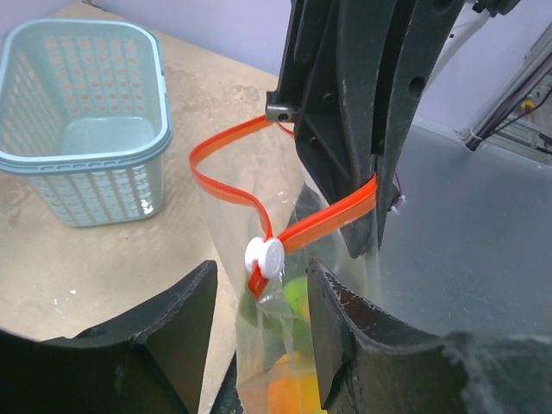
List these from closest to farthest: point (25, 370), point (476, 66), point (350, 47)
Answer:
point (25, 370), point (350, 47), point (476, 66)

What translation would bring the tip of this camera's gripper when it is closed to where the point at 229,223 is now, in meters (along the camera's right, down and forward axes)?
(-0.074, -0.002, 0.401)

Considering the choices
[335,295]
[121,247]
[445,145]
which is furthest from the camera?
[445,145]

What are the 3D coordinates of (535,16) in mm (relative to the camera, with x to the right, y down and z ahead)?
(458, -347, 597)

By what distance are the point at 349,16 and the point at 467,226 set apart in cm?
62.1

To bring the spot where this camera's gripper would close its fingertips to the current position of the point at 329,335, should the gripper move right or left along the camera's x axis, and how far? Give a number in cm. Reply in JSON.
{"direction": "right", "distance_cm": 2.2}

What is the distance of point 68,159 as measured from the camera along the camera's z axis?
352 millimetres

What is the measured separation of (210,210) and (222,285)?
12.9 centimetres

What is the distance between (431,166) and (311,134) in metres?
0.613

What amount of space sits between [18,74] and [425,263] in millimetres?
675

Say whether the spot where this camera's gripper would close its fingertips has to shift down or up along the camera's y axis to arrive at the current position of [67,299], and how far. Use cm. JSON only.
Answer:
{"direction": "down", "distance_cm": 9.3}

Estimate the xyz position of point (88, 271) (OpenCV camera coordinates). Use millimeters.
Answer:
(-267, 85, 463)

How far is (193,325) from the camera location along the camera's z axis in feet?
0.336

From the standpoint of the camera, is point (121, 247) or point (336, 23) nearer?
point (336, 23)

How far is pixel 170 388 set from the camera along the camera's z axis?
81 mm

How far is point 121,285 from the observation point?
461 millimetres

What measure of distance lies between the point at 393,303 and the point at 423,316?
50mm

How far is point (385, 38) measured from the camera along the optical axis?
0.438 feet

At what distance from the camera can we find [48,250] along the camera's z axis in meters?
0.468

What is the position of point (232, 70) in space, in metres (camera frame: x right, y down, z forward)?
(-0.113, -0.330, 0.790)

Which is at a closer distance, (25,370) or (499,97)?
(25,370)

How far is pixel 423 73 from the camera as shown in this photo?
143 millimetres

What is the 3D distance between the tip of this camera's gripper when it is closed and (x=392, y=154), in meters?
0.077

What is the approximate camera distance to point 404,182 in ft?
2.212

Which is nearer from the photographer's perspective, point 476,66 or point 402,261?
point 402,261

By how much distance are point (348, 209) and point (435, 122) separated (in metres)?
0.772

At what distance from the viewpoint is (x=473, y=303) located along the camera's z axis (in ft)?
1.786
